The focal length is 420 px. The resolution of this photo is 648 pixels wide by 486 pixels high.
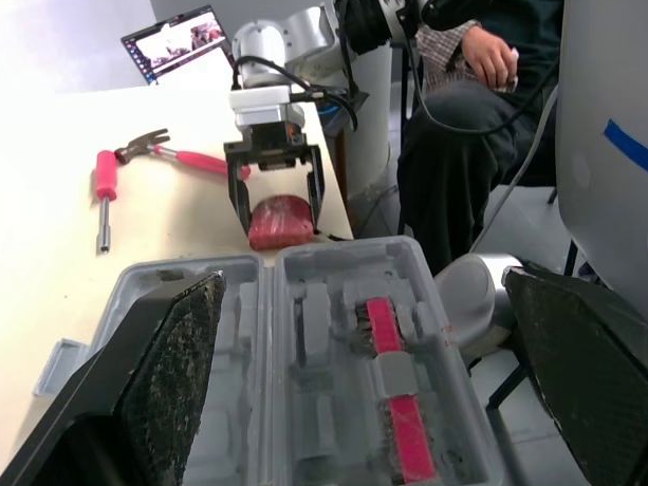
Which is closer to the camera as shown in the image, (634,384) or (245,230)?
(634,384)

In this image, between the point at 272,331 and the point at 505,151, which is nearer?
the point at 272,331

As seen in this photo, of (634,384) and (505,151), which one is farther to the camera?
(505,151)

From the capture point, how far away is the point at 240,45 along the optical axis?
1.160 feet

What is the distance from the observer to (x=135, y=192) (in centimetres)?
44.3

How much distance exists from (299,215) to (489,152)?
53.8cm

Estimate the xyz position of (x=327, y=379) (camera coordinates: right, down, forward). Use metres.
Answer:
(0.002, 0.087, 0.264)

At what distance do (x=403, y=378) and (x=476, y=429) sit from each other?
1.89 inches

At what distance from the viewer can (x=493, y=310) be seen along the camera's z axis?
1.087 feet

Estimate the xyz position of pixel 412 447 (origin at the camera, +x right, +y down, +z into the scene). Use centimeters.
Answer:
(4.8, 11.1, 22.5)

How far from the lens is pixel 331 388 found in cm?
26.0

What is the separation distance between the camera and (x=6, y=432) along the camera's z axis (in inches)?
9.92

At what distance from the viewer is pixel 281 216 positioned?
37.5 centimetres

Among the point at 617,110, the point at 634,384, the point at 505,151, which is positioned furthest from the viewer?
the point at 505,151

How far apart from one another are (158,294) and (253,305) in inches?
8.82

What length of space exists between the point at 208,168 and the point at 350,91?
0.584 feet

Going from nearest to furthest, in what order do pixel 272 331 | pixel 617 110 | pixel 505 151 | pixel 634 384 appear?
1. pixel 634 384
2. pixel 617 110
3. pixel 272 331
4. pixel 505 151

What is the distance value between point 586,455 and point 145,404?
7.5 cm

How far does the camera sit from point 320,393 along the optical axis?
0.257m

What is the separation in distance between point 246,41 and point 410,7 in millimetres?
143

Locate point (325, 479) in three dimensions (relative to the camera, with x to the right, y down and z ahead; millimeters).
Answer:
(1, 126, 220)

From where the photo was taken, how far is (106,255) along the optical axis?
37.0cm

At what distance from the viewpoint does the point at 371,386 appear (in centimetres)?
25.9
